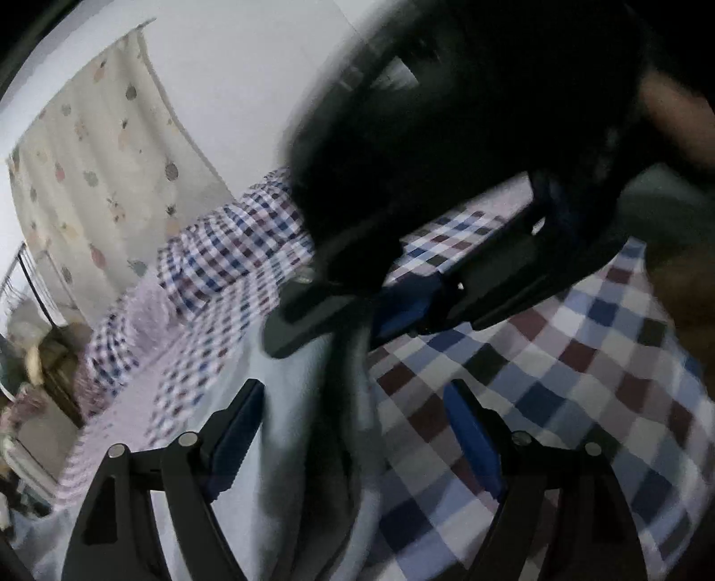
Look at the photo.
Relative to the camera, pixel <225, 175> sits at a depth of 107.5 centimeters.
Between pixel <257, 241> and pixel <482, 207>, the lens is nearest to pixel <482, 207>.
Measured in 3D, the distance from pixel <266, 138> to pixel <204, 235> is 66.0 centimeters.
Between pixel <204, 235> and pixel <266, 138>, the greater distance from the camera belongs to pixel <266, 138>.
In camera coordinates, pixel <247, 265> has a depth of 78.2 centimeters.
Pixel <441, 489> lies at roughly 11.4 centimeters from the camera.
